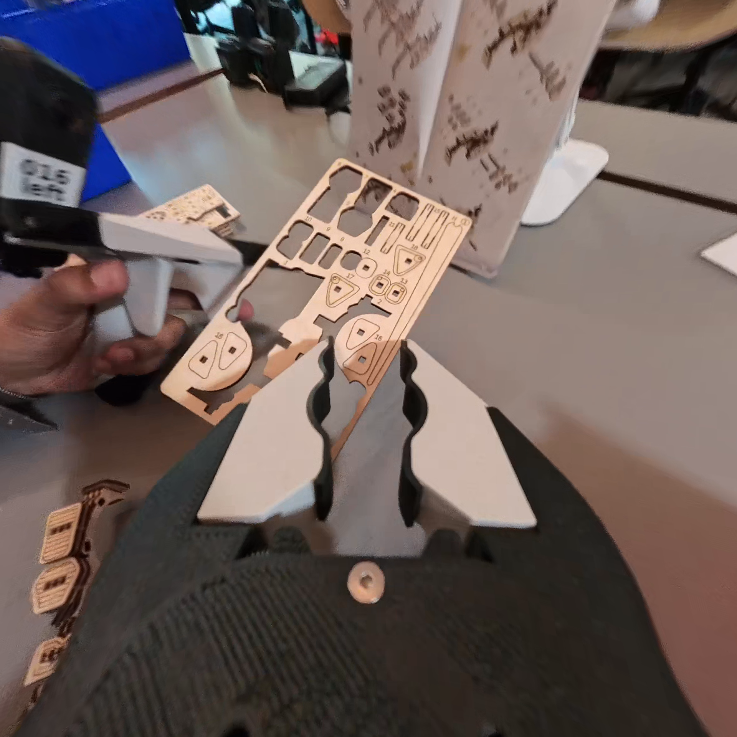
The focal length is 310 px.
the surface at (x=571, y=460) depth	18 centimetres
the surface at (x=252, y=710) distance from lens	4 centimetres
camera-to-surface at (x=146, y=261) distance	16 centimetres
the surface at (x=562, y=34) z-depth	17 centimetres
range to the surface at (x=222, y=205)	34 centimetres
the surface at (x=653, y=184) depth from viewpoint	30 centimetres
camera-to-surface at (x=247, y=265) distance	21 centimetres
